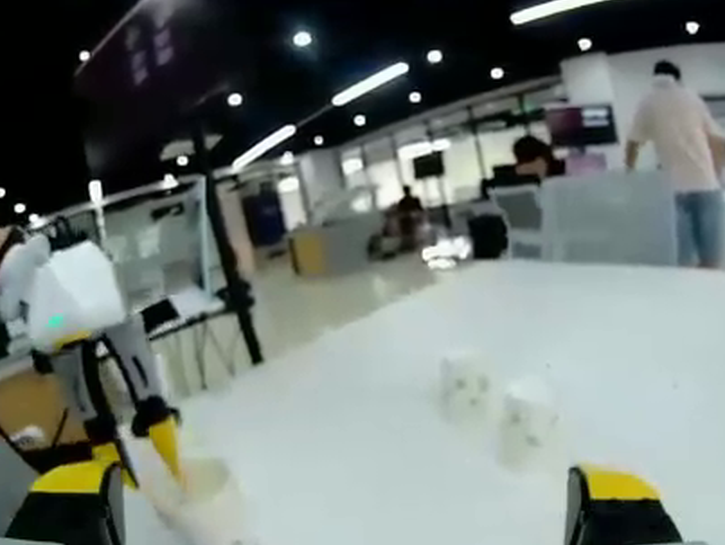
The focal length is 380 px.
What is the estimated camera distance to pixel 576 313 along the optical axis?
672 mm

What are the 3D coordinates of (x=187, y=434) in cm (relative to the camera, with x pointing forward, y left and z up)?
(51.7, 27.3, -25.1)

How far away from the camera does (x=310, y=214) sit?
5.39 meters

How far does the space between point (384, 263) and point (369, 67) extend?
285.1cm

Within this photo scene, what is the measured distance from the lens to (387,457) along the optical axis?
1.302ft

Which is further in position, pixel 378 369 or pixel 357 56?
pixel 357 56

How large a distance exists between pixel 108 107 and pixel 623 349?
3.835ft

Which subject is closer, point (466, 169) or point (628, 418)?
point (628, 418)

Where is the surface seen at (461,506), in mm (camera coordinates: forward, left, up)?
(298, -95, -213)

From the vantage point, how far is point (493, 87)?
515.0cm

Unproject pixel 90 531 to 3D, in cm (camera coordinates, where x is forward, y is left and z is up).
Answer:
(5.3, 5.9, -5.6)

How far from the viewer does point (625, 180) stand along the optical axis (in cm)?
89.2

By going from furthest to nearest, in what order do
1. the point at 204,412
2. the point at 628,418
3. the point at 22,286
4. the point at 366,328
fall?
the point at 366,328 > the point at 204,412 > the point at 628,418 > the point at 22,286

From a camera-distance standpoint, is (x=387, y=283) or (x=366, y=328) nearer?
(x=366, y=328)

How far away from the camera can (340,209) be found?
540.8 cm

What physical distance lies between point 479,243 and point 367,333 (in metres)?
4.14

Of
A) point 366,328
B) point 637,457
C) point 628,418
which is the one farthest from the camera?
point 366,328

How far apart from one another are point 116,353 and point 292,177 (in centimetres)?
542.1

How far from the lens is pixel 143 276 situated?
5.04 meters

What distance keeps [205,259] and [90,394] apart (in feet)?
1.53

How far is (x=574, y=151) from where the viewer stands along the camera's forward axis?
263.7 cm

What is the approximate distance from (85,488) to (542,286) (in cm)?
96.3

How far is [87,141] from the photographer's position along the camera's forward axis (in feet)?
2.58
